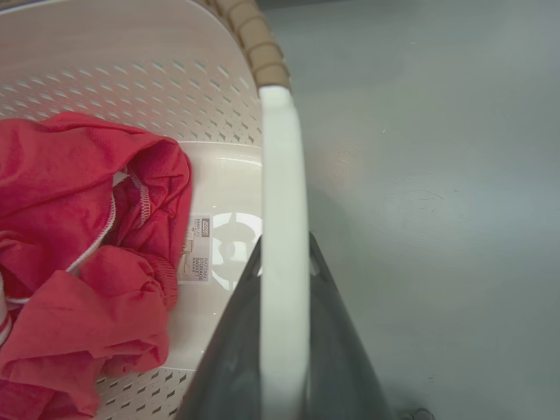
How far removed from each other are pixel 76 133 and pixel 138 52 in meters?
0.071

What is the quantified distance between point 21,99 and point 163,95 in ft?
0.235

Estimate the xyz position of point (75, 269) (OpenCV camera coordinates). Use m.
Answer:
(-0.113, 0.033, 0.162)

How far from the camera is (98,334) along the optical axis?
0.480 feet

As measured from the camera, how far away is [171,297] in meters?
0.189

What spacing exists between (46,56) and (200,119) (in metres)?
0.068

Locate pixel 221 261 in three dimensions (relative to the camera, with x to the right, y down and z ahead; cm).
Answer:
(-3.9, 3.5, 19.5)

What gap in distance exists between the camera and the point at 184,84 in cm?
14.2

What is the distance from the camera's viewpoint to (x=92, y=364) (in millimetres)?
156

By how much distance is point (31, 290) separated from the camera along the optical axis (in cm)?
14.7

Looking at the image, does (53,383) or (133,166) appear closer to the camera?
(53,383)

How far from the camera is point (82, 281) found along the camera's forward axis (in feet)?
0.521

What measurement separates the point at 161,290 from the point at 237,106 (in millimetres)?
121

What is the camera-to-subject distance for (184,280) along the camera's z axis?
0.200 m

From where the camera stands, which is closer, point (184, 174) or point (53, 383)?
point (53, 383)

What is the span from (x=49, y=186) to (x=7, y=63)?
0.060m

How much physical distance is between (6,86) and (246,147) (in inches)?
4.69

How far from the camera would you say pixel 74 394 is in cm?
14.3

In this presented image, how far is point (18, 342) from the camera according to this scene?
0.126 m

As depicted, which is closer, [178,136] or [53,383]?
[53,383]

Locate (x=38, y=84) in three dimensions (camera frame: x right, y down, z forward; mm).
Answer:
(-114, -59, 144)
